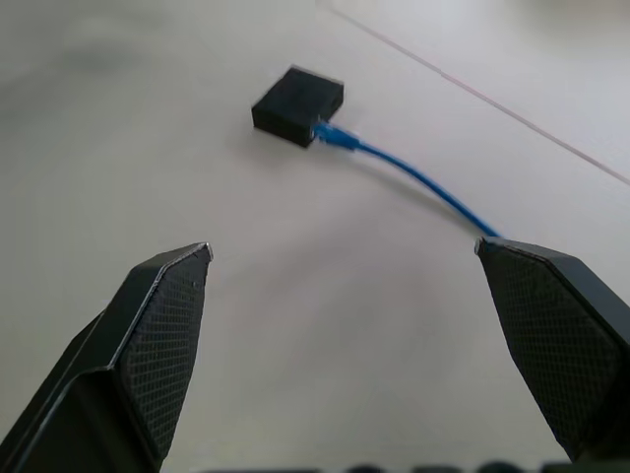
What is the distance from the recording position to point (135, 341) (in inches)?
2.38

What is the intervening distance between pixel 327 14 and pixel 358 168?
0.671 feet

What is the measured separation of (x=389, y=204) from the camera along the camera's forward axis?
233mm

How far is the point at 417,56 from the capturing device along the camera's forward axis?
0.326m

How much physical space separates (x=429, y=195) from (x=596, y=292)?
0.176 meters

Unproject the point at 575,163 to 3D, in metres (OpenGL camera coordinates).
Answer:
(0.177, 0.050, -0.257)

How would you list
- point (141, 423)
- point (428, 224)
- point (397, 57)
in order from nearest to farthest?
point (141, 423) < point (428, 224) < point (397, 57)

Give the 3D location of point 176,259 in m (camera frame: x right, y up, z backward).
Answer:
(-0.027, -0.005, -0.080)

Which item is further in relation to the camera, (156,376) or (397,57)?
(397,57)

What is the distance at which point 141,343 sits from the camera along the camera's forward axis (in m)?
0.062

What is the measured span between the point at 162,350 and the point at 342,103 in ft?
0.838

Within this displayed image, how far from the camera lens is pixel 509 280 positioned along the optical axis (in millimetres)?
86

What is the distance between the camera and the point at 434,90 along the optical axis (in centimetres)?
29.9

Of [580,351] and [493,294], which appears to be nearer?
[580,351]

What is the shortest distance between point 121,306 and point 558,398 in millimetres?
79

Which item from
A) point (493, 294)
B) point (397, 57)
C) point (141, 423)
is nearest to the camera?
point (141, 423)

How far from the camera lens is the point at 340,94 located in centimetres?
27.8

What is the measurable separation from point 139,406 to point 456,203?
20.7cm

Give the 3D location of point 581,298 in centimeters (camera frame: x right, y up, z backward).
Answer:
(4.6, -1.0, -6.5)

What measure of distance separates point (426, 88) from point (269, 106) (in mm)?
126

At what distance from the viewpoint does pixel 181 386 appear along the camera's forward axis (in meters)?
0.077

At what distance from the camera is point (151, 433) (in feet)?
0.210

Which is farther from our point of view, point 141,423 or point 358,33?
point 358,33
